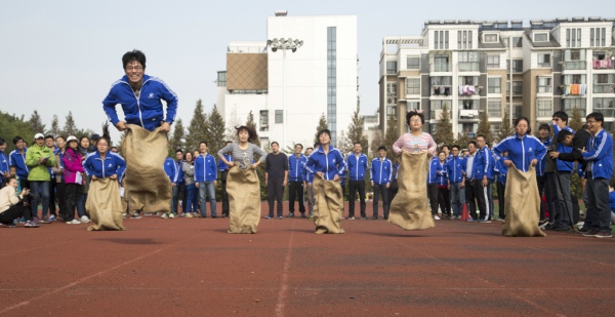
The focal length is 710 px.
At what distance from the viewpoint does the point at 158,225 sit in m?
17.8

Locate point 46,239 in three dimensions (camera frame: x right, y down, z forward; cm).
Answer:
(-456, 142, 1243)

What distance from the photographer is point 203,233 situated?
46.5 ft

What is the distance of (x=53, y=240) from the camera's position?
12164 mm

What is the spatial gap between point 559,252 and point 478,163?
33.1 ft

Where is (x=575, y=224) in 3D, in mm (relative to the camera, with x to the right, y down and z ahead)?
(5879, 1439, 15586)

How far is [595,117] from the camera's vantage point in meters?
12.7

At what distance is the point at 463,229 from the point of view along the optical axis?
15742 millimetres

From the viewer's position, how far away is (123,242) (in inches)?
452

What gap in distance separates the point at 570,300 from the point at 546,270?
6.42 feet

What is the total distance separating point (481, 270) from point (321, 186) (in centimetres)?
633

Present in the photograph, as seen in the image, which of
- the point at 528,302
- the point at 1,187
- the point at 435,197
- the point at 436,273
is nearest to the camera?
the point at 528,302

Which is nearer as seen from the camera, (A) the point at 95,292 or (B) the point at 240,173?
(A) the point at 95,292

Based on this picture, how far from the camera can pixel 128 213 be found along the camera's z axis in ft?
74.1

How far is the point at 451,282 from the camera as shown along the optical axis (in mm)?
6949

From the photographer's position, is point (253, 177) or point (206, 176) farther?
point (206, 176)

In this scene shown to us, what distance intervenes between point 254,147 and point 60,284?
7.48 metres

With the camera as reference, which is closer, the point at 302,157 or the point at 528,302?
the point at 528,302

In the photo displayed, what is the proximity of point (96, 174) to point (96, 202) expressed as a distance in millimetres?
702

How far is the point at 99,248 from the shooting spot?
1039cm

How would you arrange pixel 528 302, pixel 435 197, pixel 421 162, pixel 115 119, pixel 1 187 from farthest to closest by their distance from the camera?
1. pixel 435 197
2. pixel 1 187
3. pixel 421 162
4. pixel 115 119
5. pixel 528 302

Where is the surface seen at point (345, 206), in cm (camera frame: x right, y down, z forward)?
(185, 232, 3422)

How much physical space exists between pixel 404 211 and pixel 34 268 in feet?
22.9
